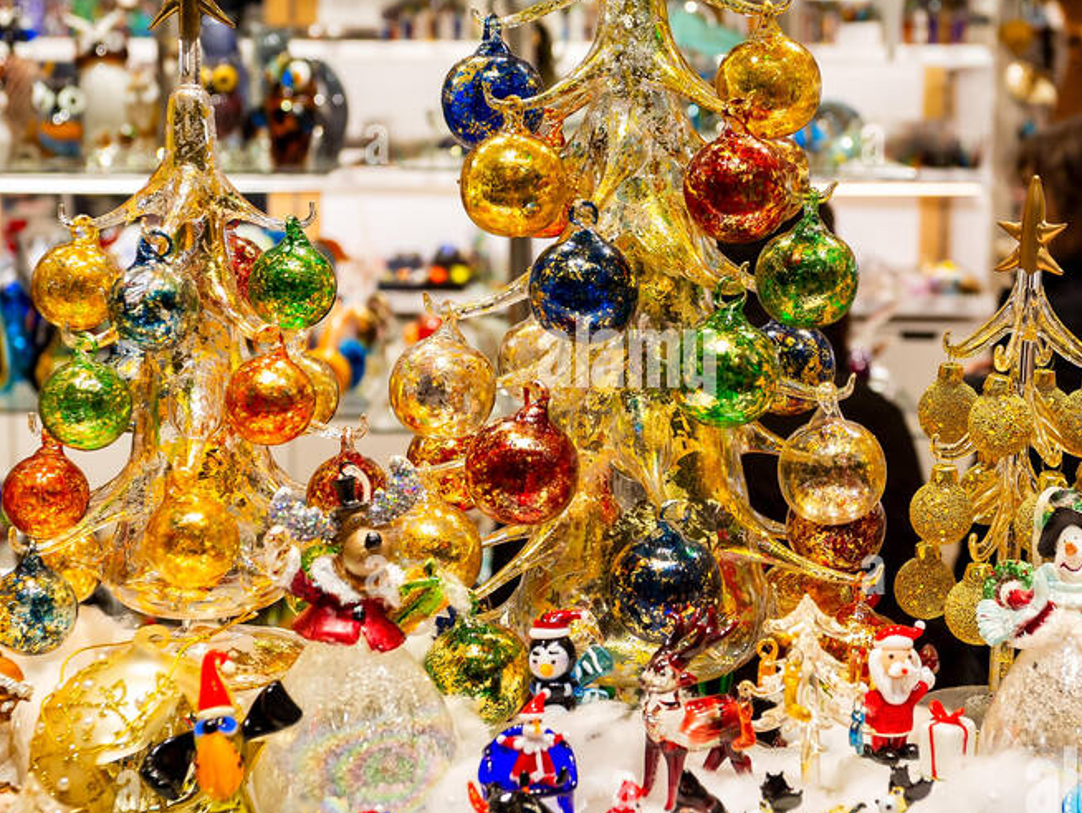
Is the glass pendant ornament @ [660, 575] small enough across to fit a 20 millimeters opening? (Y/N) N
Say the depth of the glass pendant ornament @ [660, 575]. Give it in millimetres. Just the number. 782
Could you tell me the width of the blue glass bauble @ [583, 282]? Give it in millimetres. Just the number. 33
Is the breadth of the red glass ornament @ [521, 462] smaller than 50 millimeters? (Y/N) Y
